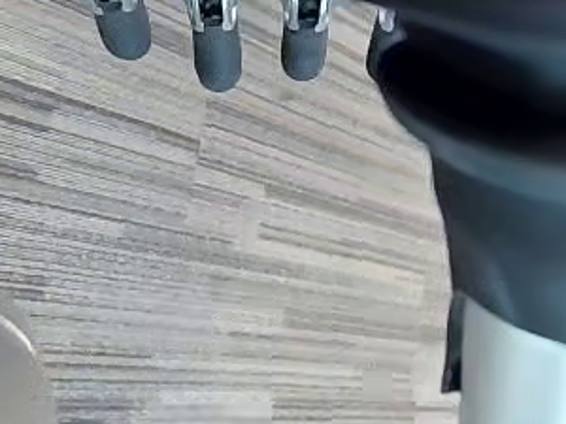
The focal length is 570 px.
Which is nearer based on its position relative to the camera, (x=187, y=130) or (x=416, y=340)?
(x=187, y=130)

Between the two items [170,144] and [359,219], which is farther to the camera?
[359,219]

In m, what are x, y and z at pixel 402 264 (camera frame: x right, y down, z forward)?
(0.201, 0.087, 0.968)

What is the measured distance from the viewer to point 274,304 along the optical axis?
80.1 cm

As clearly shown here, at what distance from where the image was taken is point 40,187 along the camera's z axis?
0.602 m

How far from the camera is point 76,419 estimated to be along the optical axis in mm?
639

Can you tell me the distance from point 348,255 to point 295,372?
18.7 centimetres

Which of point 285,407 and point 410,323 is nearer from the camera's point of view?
point 285,407

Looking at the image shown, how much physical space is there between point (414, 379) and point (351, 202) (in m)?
0.328

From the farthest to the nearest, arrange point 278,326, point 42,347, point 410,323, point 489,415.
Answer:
point 410,323, point 278,326, point 42,347, point 489,415

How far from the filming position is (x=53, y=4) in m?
0.599

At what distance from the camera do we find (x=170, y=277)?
702mm

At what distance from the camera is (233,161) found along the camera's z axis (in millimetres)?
749

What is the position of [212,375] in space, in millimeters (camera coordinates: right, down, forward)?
(-87, 203, 742)

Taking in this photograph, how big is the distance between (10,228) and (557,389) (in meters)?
0.596

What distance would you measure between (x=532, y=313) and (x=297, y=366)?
779 millimetres

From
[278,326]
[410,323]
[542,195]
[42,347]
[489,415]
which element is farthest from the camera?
[410,323]

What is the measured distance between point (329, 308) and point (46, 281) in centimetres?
41.0

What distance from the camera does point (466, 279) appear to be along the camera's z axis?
0.084 metres

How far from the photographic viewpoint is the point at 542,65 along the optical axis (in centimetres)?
5.7

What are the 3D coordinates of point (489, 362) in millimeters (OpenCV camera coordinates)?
(30, 21, 85)

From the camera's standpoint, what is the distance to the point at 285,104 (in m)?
0.802

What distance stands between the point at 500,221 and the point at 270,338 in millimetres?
747
